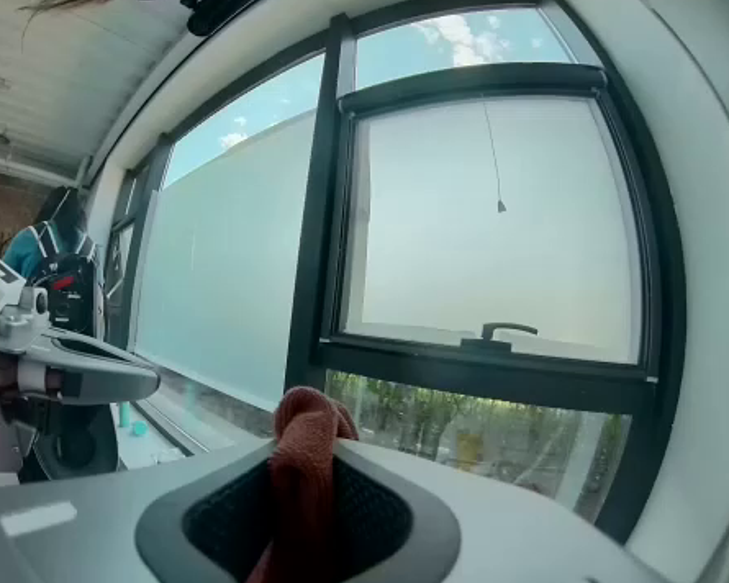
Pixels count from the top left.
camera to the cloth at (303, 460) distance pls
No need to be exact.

8 centimeters

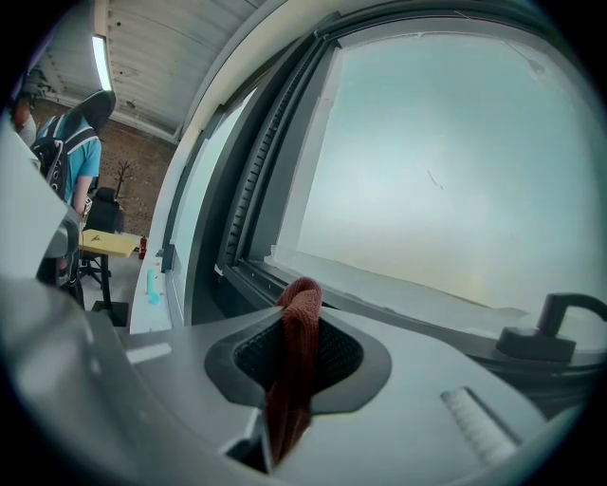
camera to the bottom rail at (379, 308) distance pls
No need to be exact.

14 centimeters

